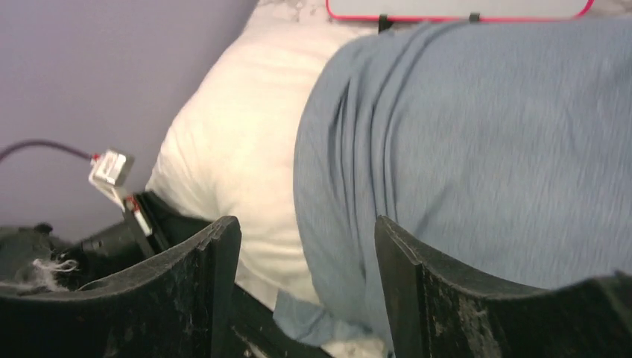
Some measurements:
Q: Relative to the gripper, how far over to the left or right is the blue cloth located at 484,150?
A: right by 0.123 meters
Q: How far do the fingertips need to slide left or right to match up with the pillow located at 238,157?
A: left by 0.079 meters
Q: Along the tool's pointing axis, how far past the tip is the blue cloth located at 484,150?
A: approximately 0.081 meters
Q: Robot, how far forward along the gripper's pointing direction is the pillow located at 238,157 from your fingertips?
A: approximately 0.159 meters
